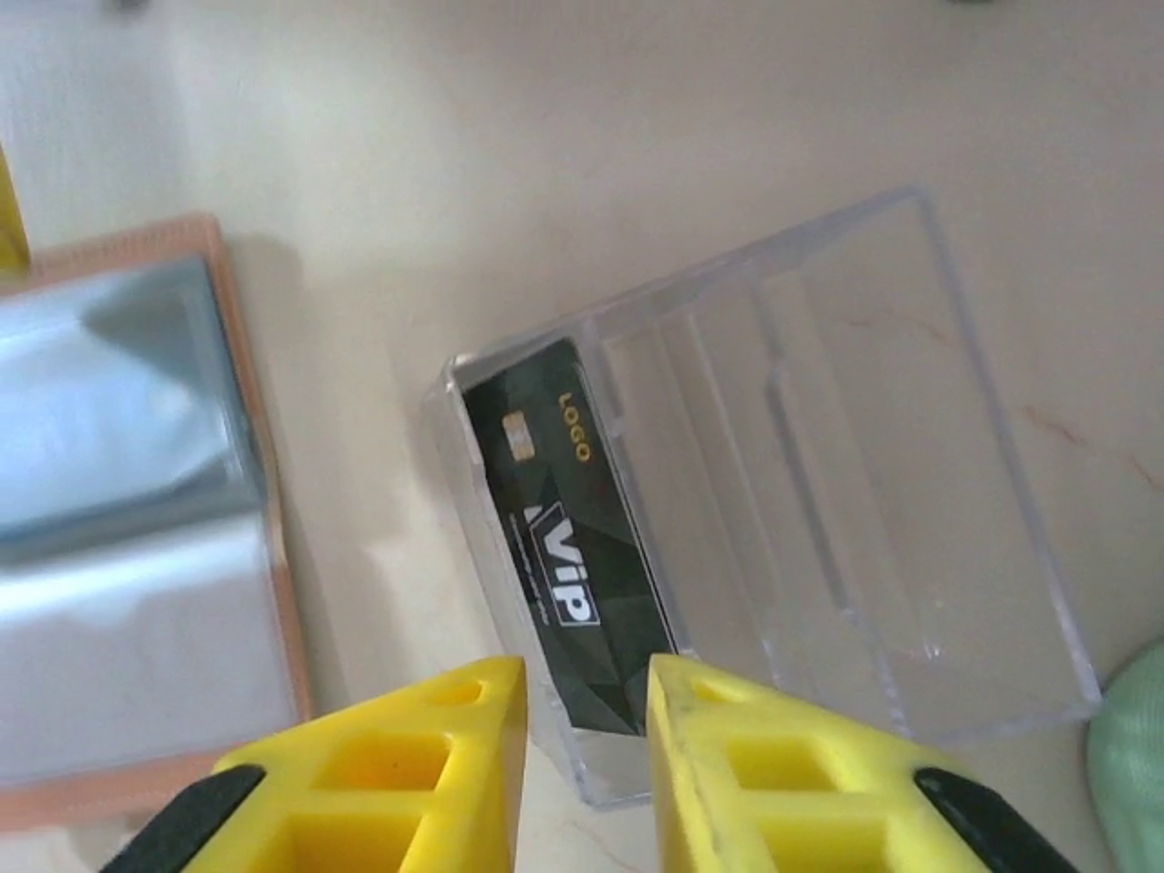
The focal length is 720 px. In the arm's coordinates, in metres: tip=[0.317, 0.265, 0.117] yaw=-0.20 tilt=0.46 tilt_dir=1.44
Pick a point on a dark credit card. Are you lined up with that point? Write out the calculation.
Dark credit card: pixel (588, 586)
Going straight down, the gripper lands at: (596, 592)
Gap right in the image ~ -0.002 m
Gap up in the image ~ 0.001 m
Image right, in the arm's axes = (cos(yaw), sin(yaw)) = (cos(-0.20), sin(-0.20)) = (0.980, -0.199)
Image up, in the arm's axes = (-sin(yaw), cos(yaw)) = (0.199, 0.980)
Move = gap right * image right + gap up * image up = -0.002 * (0.980, -0.199) + 0.001 * (0.199, 0.980) = (-0.002, 0.001) m
Goal = tip + move = (0.317, 0.265) + (-0.002, 0.001) = (0.315, 0.266) m
Distance to move = sqrt((-0.002)**2 + 0.001**2) = 0.002 m
Lined up (within 0.02 m)? 0.002 < 0.02, so yes
